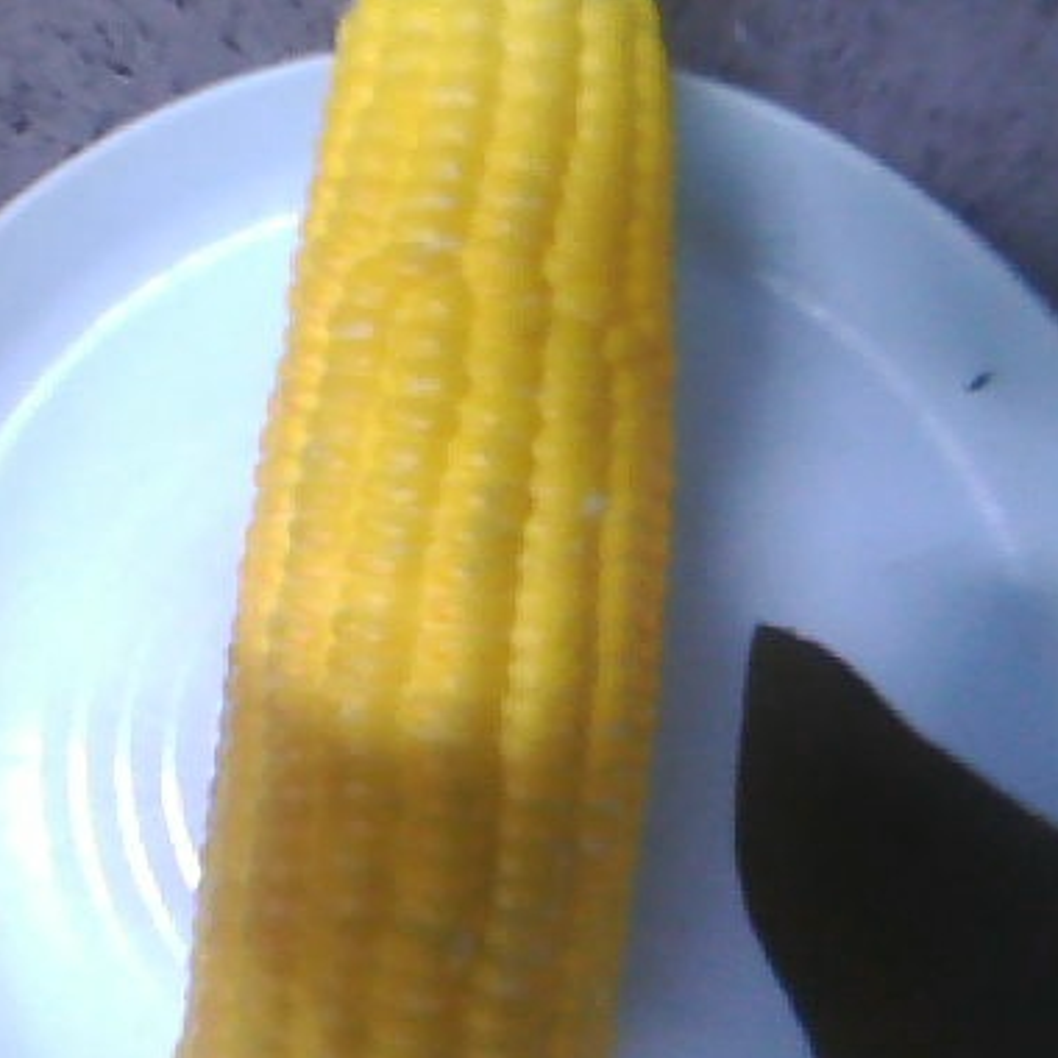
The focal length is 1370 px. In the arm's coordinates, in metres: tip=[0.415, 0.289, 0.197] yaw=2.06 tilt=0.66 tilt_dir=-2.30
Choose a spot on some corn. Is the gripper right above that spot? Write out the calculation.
Corn: pixel (446, 636)
Where the gripper would land: (420, 783)
Gap right in the picture ~ 0.003 m
Gap up in the picture ~ 0.013 m
Picture right, in the arm's axes = (cos(yaw), sin(yaw)) = (cos(2.06), sin(2.06)) = (-0.470, 0.883)
Picture up, in the arm's axes = (-sin(yaw), cos(yaw)) = (-0.883, -0.470)
Move = gap right * picture right + gap up * picture up = 0.003 * (-0.470, 0.883) + 0.013 * (-0.883, -0.470) = (-0.013, -0.003) m
Goal = tip + move = (0.415, 0.289) + (-0.013, -0.003) = (0.402, 0.286) m
Length of the move = sqrt((-0.013)**2 + (-0.003)**2) = 0.013 m
Lined up (within 0.02 m)? 0.013 < 0.02, so yes
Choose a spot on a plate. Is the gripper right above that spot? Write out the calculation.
Plate: pixel (917, 485)
Where the gripper would land: (420, 783)
Gap right in the picture ~ 0.053 m
Gap up in the picture ~ 0.034 m
Picture right, in the arm's axes = (cos(yaw), sin(yaw)) = (cos(2.06), sin(2.06)) = (-0.470, 0.883)
Picture up, in the arm's axes = (-sin(yaw), cos(yaw)) = (-0.883, -0.470)
Move = gap right * picture right + gap up * picture up = 0.053 * (-0.470, 0.883) + 0.034 * (-0.883, -0.470) = (-0.055, 0.031) m
Goal = tip + move = (0.415, 0.289) + (-0.055, 0.031) = (0.360, 0.320) m
Length of the move = sqrt((-0.055)**2 + 0.031**2) = 0.063 m
Lined up (within 0.02 m)? 0.063 >= 0.02, so no
